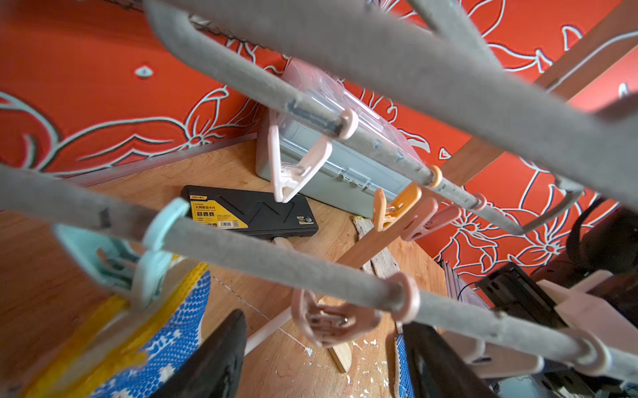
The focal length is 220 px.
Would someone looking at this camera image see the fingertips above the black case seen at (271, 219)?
no

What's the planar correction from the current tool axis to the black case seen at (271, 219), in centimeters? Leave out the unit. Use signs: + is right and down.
-9.4, 13.7

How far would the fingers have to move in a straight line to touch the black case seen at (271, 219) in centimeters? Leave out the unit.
32.7

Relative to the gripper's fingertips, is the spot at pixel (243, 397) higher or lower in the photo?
lower

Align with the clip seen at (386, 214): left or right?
right

